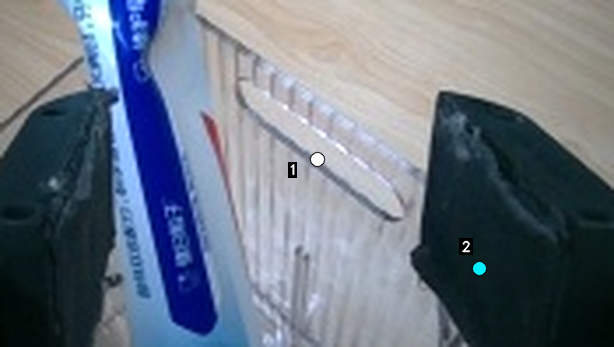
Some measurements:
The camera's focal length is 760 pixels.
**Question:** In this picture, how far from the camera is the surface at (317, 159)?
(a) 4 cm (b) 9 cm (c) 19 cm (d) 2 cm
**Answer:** c

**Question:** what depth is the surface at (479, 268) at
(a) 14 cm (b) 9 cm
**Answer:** b

